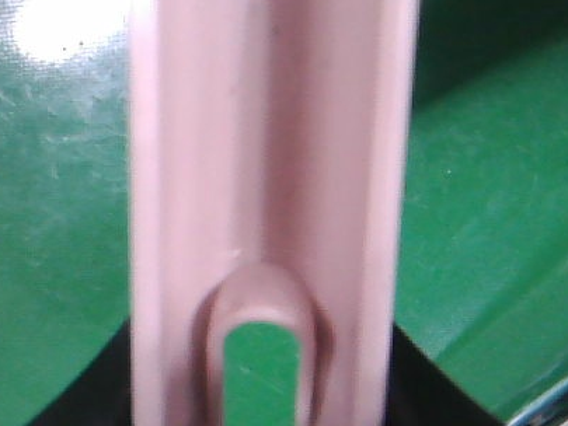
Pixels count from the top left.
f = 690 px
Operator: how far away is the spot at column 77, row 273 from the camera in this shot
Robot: About 0.208 m
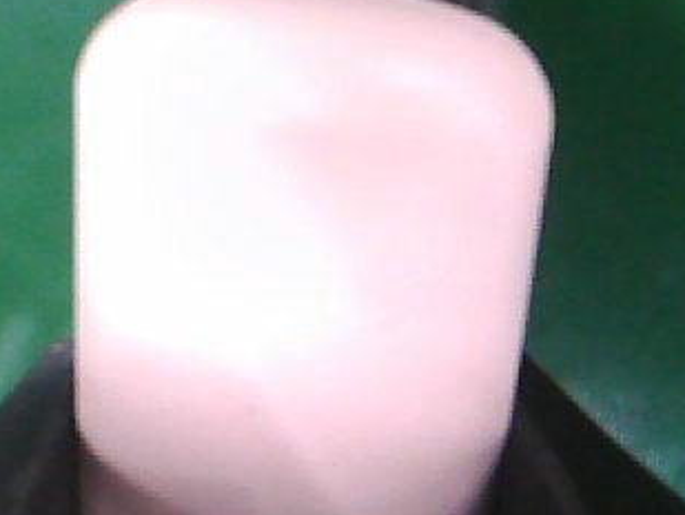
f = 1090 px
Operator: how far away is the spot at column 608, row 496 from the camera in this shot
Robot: About 0.091 m
